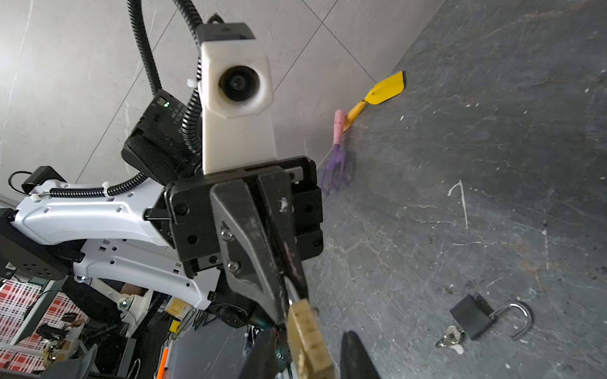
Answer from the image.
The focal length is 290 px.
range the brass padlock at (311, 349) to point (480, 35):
580 mm
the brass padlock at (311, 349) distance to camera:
94 mm
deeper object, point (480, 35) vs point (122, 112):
point (122, 112)
